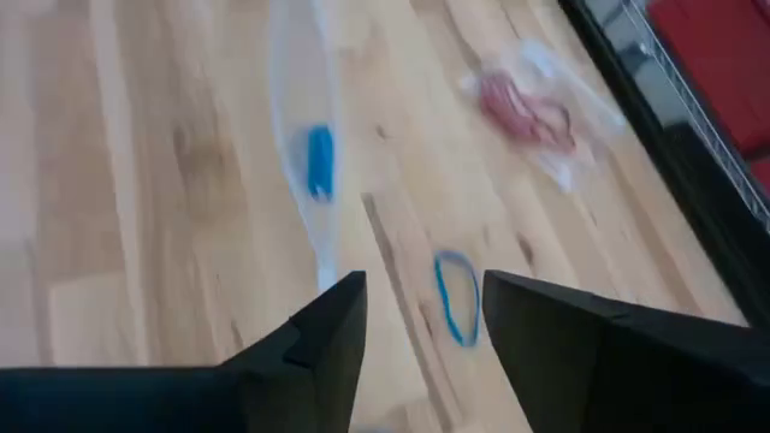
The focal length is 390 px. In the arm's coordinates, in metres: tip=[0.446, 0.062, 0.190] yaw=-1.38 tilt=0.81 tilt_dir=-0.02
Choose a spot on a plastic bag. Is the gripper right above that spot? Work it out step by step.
Plastic bag: at (544, 107)
Spot straight below the gripper: (341, 354)
Gap right in the picture ≈ 0.211 m
Gap up in the picture ≈ 0.267 m
Picture right, in the arm's axes = (cos(yaw), sin(yaw)) = (cos(-1.38), sin(-1.38)) = (0.190, -0.982)
Picture up, in the arm's axes = (-sin(yaw), cos(yaw)) = (0.982, 0.190)
Move = gap right * picture right + gap up * picture up = 0.211 * (0.190, -0.982) + 0.267 * (0.982, 0.190) = (0.302, -0.156) m
New position = tip + move = (0.446, 0.062) + (0.302, -0.156) = (0.748, -0.094) m
Length of the move = sqrt(0.302^2 + (-0.156)^2) = 0.340 m
Lined up (within 0.02 m)? 0.340 >= 0.02, so no
